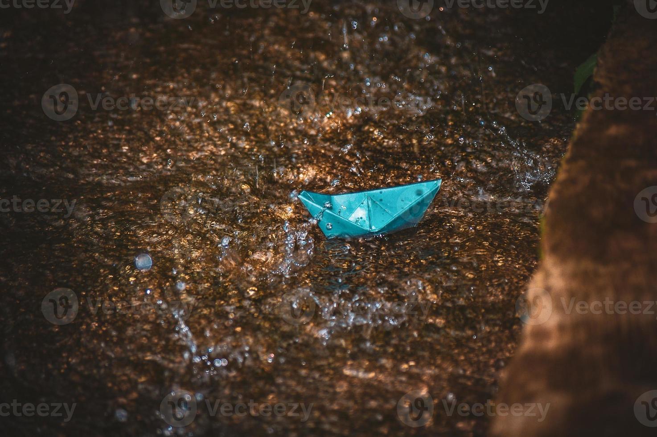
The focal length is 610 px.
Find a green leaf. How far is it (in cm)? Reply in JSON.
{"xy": [585, 72], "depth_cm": 53.0}
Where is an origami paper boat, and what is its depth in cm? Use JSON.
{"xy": [371, 209], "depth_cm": 47.2}
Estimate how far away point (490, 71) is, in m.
0.555
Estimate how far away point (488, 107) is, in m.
0.548
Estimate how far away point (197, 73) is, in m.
0.561
